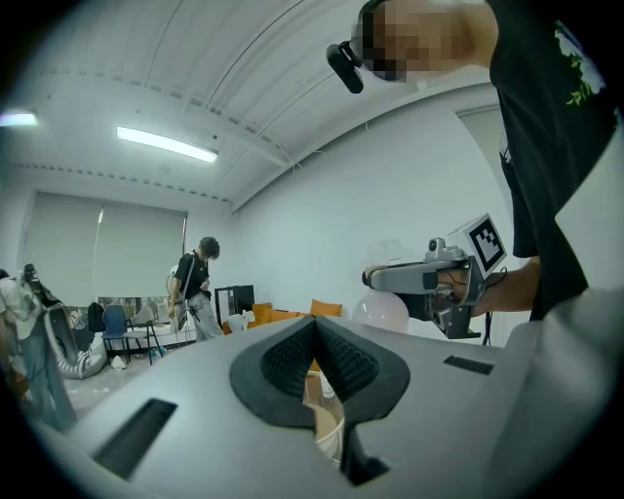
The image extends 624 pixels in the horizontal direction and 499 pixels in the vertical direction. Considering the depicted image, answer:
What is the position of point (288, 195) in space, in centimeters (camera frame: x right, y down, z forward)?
(-40.9, -84.9, 233.0)

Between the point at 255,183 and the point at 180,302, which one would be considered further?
the point at 255,183

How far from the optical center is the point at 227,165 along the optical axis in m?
2.129

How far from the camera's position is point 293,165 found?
229.8 cm

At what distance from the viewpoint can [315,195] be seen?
1.981 meters

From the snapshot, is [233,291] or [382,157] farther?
[233,291]

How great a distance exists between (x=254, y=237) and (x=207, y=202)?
5.199ft

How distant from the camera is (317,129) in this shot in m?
1.715

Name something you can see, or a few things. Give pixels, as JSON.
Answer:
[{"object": "bottle", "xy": [382, 311]}]

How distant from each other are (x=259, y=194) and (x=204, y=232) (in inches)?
60.97

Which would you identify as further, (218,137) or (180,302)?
(218,137)

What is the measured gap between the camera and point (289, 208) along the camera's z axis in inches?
90.06

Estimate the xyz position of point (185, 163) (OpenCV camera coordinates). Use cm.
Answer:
(-211.2, -139.3, 179.4)

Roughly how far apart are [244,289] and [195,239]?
160.1 cm

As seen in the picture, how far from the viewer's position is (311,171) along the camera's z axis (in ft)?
6.762

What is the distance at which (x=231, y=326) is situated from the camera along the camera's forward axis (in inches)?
79.19

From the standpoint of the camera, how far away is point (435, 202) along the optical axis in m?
1.106

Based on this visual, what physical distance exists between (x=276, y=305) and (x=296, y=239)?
1155mm
